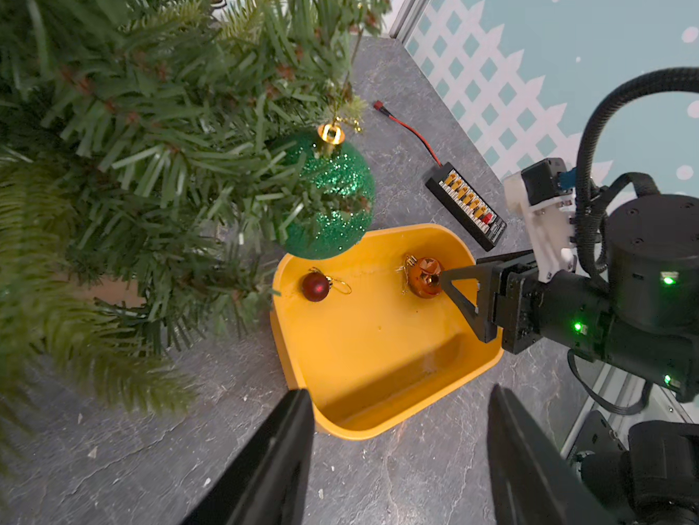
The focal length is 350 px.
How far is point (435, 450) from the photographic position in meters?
0.359

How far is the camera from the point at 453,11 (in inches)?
26.05

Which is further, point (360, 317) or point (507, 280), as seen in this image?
point (360, 317)

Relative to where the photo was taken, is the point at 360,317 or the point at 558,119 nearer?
the point at 360,317

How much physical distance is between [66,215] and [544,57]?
2.258 feet

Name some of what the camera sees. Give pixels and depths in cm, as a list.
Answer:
- green ball (329, 196): 12.3 cm
- orange-gold ball (423, 278): 41.6 cm

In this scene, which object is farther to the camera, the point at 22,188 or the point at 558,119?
the point at 558,119

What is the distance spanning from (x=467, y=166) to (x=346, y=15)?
0.578m

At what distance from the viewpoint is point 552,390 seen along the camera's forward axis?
46.1cm

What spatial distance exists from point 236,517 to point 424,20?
2.807ft

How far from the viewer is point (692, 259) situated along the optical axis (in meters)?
0.166

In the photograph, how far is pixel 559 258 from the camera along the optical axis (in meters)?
0.276

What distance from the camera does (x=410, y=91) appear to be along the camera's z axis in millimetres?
662

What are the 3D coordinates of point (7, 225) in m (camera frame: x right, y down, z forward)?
(-0.119, -0.013, 0.140)

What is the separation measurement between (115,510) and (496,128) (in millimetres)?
731

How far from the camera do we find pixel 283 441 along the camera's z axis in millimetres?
86

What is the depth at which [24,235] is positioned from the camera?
0.140m

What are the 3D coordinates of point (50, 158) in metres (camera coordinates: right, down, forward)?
(-0.117, -0.039, 0.156)
